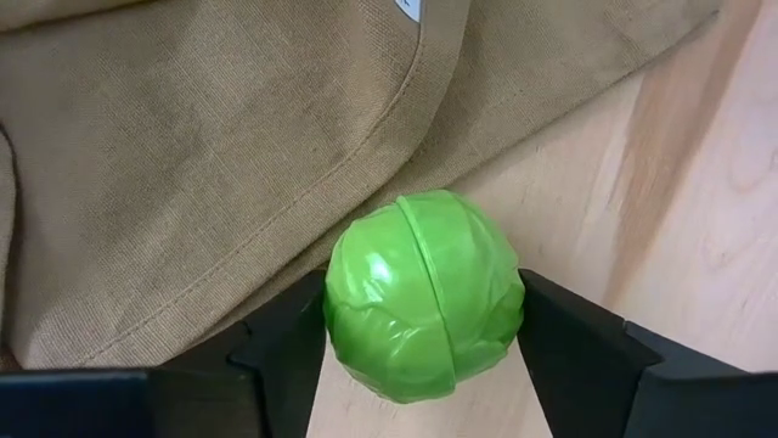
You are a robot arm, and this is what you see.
1. Depth check: which is nearer the camera, the brown bag or the green ball?
The green ball.
2. check: width of the green ball < 60 mm? Return a boolean.
True
